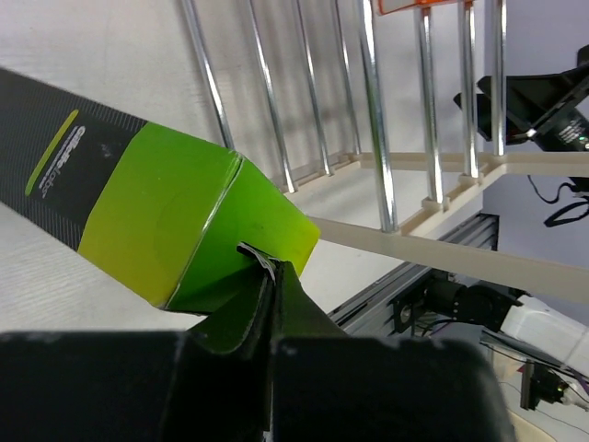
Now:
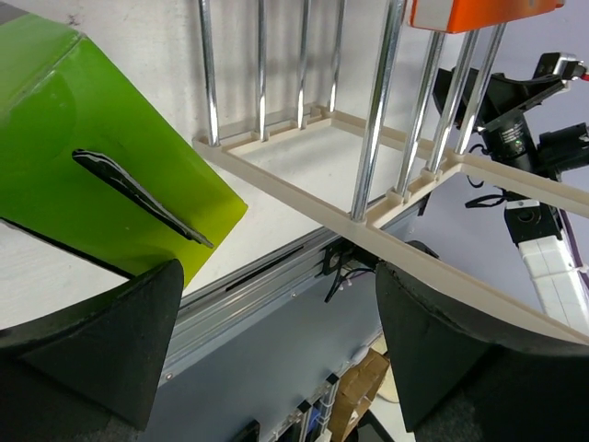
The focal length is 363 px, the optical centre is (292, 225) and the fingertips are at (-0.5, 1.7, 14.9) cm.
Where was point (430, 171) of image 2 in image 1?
[468, 176]
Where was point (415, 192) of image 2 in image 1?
[455, 198]
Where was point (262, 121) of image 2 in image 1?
[288, 174]
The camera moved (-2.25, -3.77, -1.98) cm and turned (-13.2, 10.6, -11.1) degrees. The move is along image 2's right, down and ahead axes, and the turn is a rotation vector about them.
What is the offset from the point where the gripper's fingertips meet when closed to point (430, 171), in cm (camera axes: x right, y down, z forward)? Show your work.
Match in image 1: (468, 176)
Lens distortion: small
Corrected for the turn = (468, 176) rotated by (13.2, -10.6, 11.1) degrees = (411, 122)
Disparity in y = 122 - 171 = -49 px
Pixels from centre = 122 - 225 = -103 px
Depth = (focal length * move down - pixels from centre * move ahead) / disparity = (363 * (-3.77) - (-103) * (-1.98)) / (-49) = (-1368.51 - 203.94) / (-49) = -1572.45 / (-49) = 32.1 cm
Right of the camera = (x - centre x) * depth / focal length = (430 - 292) * 32.1 / 363 = 12.2 cm
Down from the camera = (y - centre y) * depth / focal length = (171 - 225) * 32.1 / 363 = -4.8 cm
Offset = (right, down, depth) - fingertips = (12.2, -4.8, 32.1) - (-0.5, 1.7, 14.9) = (12.7, -6.5, 17.2) cm
Between the fingers? no
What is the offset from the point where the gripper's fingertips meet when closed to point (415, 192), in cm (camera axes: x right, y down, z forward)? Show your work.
Match in image 1: (455, 198)
Lens distortion: small
Corrected for the turn = (455, 198) rotated by (13.2, -10.6, 11.1) degrees = (394, 141)
Disparity in y = 141 - 192 = -51 px
Pixels from centre = 141 - 225 = -84 px
Depth = (focal length * move down - pixels from centre * move ahead) / disparity = (363 * (-3.77) - (-84) * (-1.98)) / (-51) = (-1368.51 - 166.32) / (-51) = -1534.83 / (-51) = 30.1 cm
Right of the camera = (x - centre x) * depth / focal length = (415 - 292) * 30.1 / 363 = 10.2 cm
Down from the camera = (y - centre y) * depth / focal length = (192 - 225) * 30.1 / 363 = -2.7 cm
Offset = (right, down, depth) - fingertips = (10.2, -2.7, 30.1) - (-0.5, 1.7, 14.9) = (10.7, -4.4, 15.2) cm
Between the fingers? no
